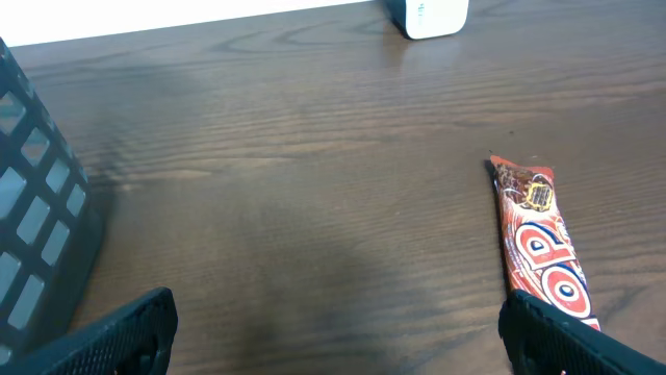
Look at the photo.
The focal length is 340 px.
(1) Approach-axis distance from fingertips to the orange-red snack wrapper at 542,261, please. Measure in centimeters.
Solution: 10.4 centimeters
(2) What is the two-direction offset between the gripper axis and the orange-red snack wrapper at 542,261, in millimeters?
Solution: 136 millimeters to the right, 67 millimeters down
